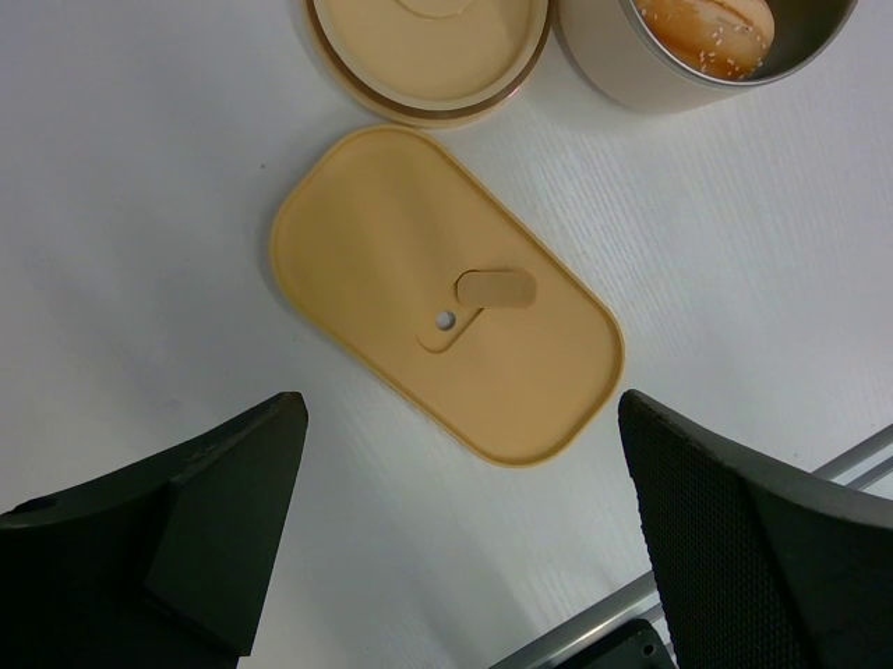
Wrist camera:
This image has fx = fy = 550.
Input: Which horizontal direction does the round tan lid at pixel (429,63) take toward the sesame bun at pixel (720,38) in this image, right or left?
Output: Right.
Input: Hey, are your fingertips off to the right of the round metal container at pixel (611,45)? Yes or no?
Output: No.
